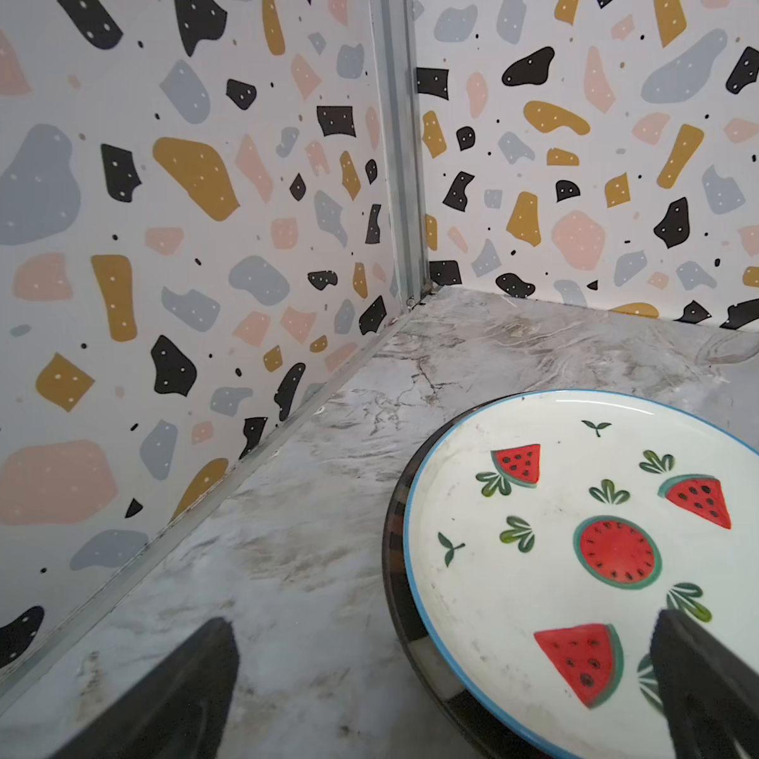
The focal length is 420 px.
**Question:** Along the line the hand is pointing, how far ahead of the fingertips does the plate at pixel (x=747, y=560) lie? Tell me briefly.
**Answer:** Approximately 89 millimetres.

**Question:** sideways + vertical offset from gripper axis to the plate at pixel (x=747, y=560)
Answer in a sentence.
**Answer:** Move the gripper 150 millimetres right and 70 millimetres down.

